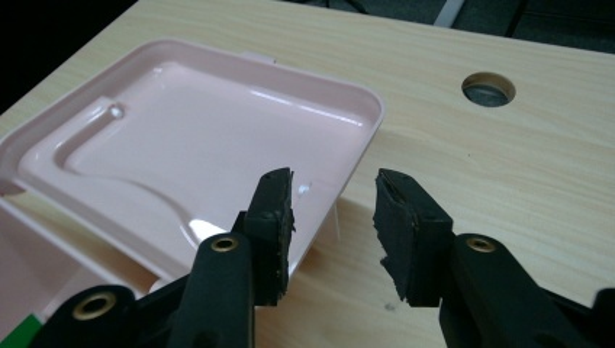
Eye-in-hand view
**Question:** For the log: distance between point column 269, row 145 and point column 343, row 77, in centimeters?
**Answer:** 18.1

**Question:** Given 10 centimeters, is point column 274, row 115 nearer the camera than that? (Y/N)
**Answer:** N

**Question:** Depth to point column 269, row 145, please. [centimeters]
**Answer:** 21.7

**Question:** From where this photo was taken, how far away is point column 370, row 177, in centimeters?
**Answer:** 28.6

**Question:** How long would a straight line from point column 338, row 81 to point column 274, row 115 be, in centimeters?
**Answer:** 5.2

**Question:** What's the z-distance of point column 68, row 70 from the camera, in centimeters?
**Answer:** 45.0

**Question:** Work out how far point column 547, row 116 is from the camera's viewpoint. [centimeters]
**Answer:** 29.1

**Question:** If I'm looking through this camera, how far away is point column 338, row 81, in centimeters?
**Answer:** 21.4

